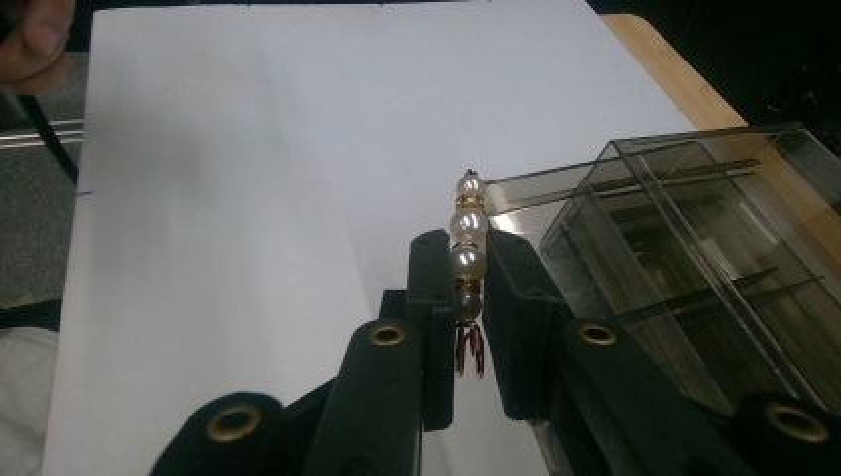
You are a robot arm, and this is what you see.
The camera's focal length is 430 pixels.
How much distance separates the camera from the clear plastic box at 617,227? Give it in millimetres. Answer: 214
